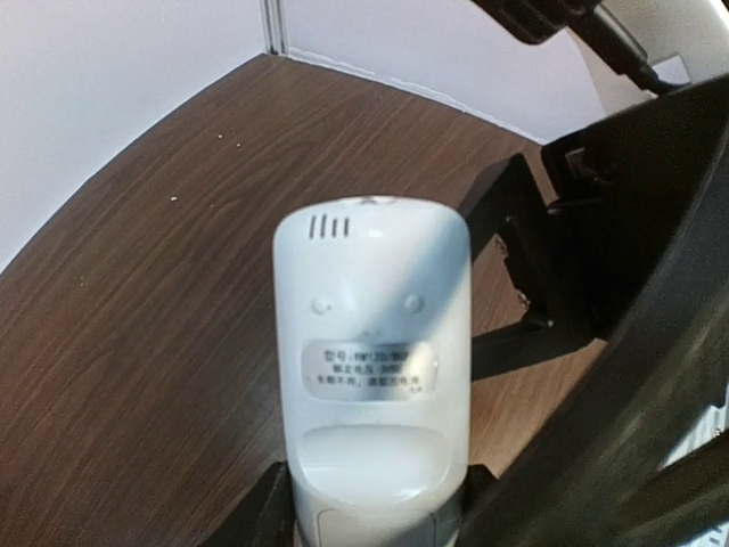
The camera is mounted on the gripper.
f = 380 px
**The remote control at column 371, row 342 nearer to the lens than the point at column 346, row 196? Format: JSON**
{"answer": true}

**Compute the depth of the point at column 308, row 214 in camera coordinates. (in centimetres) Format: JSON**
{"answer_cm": 8.1}

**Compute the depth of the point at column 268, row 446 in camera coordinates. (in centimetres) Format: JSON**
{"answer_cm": 26.0}

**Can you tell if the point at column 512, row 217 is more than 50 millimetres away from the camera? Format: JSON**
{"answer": true}

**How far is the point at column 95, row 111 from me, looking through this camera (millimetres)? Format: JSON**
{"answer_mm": 383}

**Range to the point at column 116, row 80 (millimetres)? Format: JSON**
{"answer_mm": 388}

